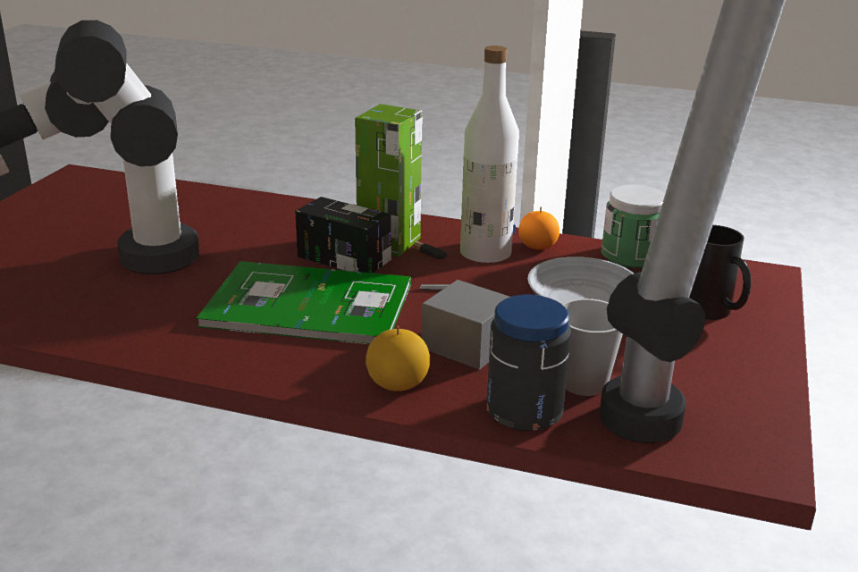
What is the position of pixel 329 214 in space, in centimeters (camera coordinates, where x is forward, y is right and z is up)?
(137.3, -14.0, 10.1)

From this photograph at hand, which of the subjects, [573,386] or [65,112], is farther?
[65,112]

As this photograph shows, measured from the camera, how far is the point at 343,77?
18.365ft

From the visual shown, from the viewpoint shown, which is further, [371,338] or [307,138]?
[307,138]

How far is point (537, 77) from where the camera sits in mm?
2249

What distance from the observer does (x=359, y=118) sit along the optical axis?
1.351m

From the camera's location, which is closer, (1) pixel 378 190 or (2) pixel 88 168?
(1) pixel 378 190

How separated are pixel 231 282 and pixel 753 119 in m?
4.288

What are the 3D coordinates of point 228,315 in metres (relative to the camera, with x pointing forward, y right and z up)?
(1.234, -0.254, -0.038)

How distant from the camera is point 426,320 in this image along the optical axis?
117.3 cm

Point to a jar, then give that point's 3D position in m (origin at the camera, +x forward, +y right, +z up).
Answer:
(528, 362), at (1.002, 0.102, -0.079)

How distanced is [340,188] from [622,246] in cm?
280.8

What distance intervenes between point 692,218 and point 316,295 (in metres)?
0.535

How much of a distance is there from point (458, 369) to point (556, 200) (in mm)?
1652

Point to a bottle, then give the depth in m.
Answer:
(490, 168), 1.345 m

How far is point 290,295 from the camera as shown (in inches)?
50.60

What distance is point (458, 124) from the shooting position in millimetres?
4873

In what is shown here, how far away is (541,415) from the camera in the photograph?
1.034 m

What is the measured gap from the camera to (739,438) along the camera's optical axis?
1.045 metres
